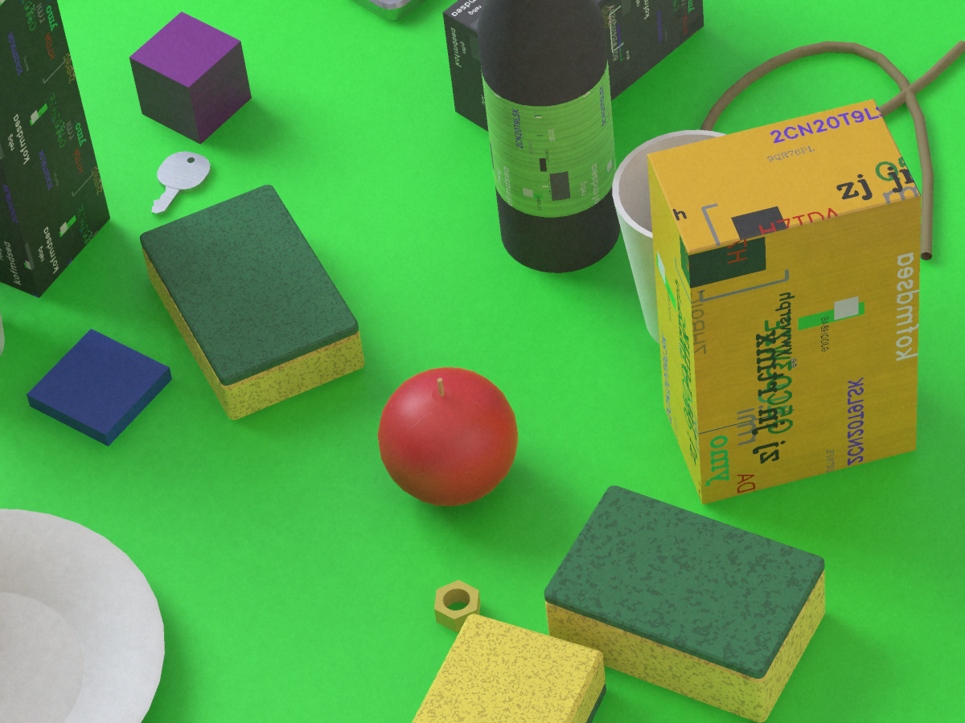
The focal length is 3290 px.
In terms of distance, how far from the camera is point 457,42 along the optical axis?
166.3 centimetres

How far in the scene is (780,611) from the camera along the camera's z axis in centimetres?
143.0

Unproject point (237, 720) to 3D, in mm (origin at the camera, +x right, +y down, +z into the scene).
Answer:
(-109, 160, 1465)

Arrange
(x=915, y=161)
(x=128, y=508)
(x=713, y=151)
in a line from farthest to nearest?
(x=915, y=161)
(x=128, y=508)
(x=713, y=151)

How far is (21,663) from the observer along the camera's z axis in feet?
4.89

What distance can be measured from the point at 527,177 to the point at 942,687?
0.32 metres

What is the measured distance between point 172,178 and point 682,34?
27.6 centimetres

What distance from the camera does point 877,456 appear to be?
5.017 ft

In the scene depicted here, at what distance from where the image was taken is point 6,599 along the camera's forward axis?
1.52 meters

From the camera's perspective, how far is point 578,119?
1.55 meters

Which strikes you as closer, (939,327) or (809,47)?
(939,327)

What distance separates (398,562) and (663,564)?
0.14m

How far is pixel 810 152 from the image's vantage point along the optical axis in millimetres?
1427

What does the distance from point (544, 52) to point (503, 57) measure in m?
0.02

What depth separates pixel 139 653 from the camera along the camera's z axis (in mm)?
1477

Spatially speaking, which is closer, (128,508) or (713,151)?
(713,151)

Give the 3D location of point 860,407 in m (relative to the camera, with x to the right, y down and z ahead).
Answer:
(0.172, 0.021, 1.500)
